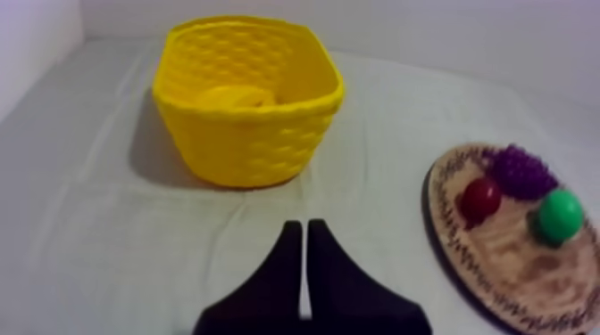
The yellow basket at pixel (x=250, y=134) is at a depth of 12.3 inches.
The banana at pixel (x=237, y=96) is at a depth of 19.9 inches.
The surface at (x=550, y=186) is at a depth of 16.7 inches.
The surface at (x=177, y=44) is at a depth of 16.1 inches.
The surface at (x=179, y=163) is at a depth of 15.9 inches.
